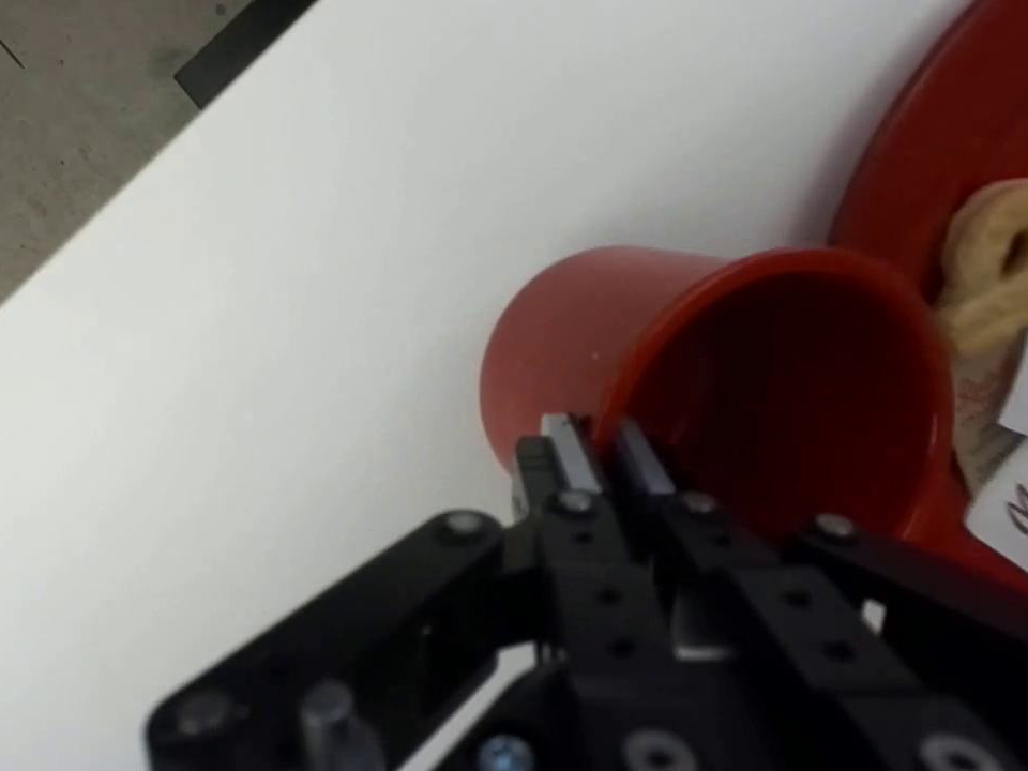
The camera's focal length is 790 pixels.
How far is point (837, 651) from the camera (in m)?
0.089
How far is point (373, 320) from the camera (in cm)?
25.8
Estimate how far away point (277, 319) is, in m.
0.259
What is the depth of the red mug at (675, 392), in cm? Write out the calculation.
Actual size: about 12.3 cm
Endpoints: (480, 390), (950, 395)
Apparent size = sqrt((950 - 480)^2 + (395 - 390)^2) = 470 px
Distance = focal length * actual size / apparent size = 790 * 12.3 / 470 = 20.7 cm
